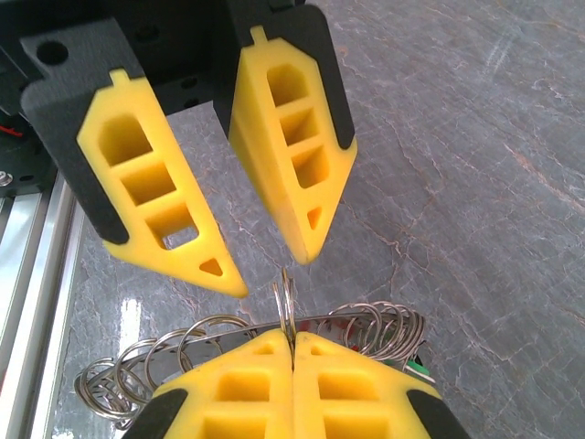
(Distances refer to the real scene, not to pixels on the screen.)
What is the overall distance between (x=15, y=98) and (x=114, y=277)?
19.0 cm

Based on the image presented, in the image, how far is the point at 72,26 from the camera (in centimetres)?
8.1

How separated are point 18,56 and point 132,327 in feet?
0.658

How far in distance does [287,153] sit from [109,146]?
45mm

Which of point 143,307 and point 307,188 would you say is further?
point 143,307

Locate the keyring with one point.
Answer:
(210,334)

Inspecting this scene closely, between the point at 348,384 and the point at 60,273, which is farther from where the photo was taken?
the point at 60,273

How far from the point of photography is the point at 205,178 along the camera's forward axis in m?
0.317

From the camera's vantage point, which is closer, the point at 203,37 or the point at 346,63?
the point at 203,37

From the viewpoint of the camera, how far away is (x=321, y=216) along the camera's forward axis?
10.6 centimetres

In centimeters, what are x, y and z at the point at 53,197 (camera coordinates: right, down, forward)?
(-20.9, -1.7, 30.5)

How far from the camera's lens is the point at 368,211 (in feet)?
0.980

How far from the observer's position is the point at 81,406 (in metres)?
0.214

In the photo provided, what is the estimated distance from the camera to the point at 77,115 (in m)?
0.079

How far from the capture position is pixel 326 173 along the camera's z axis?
0.106 m

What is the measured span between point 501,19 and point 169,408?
1.982 ft

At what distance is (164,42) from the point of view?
0.105 meters

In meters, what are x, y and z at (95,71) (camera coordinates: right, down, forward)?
(-0.046, -0.033, 0.081)
